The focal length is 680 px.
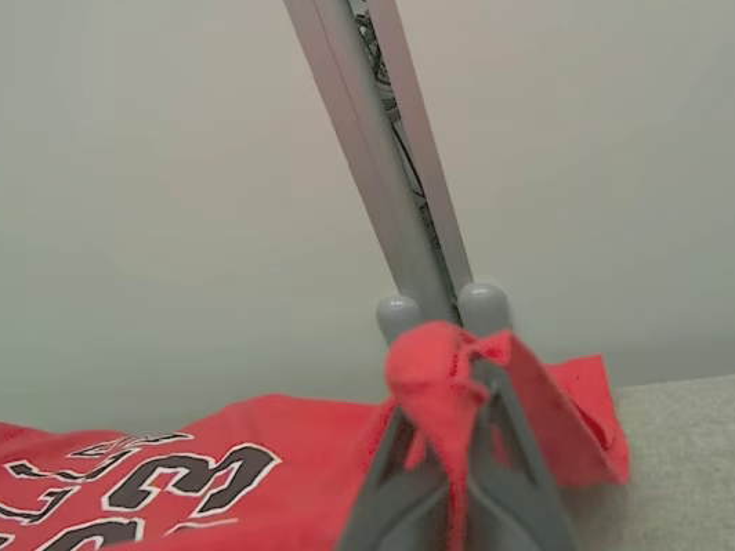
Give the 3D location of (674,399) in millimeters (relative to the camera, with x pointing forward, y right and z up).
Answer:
(248, 120, -48)

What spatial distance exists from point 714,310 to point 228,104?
1.301 ft

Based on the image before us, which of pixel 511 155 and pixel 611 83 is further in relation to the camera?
pixel 511 155

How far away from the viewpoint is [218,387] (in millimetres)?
667

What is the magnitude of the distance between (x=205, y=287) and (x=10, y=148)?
0.173 meters

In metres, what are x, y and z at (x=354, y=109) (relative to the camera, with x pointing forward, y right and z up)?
(0.486, -0.007, 0.114)

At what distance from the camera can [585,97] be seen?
1.440 feet

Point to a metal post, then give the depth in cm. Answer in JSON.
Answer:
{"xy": [359, 90], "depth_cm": 47.9}

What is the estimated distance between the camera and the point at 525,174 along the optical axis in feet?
1.575

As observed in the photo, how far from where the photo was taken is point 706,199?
1.503ft

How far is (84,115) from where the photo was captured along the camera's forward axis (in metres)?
0.528

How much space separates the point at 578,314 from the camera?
54.1 cm

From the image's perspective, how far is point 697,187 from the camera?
45.5 cm

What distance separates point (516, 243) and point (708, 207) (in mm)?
141

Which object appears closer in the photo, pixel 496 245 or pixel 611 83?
pixel 611 83

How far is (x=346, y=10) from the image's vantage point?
1.490ft

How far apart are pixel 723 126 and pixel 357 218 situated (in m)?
0.267

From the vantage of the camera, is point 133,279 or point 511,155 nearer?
point 511,155
